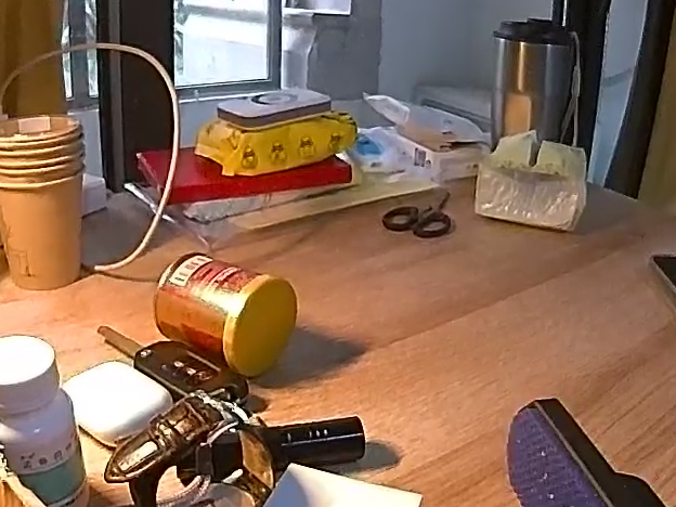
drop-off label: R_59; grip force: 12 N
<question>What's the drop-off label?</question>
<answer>R_59</answer>
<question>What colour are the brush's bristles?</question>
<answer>Purple</answer>
<question>Along whichever side is longest, how long is the gold tin at (225, 312)? (in centimeters)</question>
<answer>8.1 centimeters</answer>
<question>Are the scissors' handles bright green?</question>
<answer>No, the scissors' handles are black.</answer>
<question>how wide would u say the gold tin at (225, 312) is
(in centimeters)</question>
<answer>5.3 centimeters</answer>
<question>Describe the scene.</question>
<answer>A cluttered wooden desk stands by a window. Stacked paper cups, a pile of packets and a metal tumbler sit towards the back, with scissors and a tissue pack nearby. A tin lying on its side, a car key, a white bottle and other small items are in front.</answer>
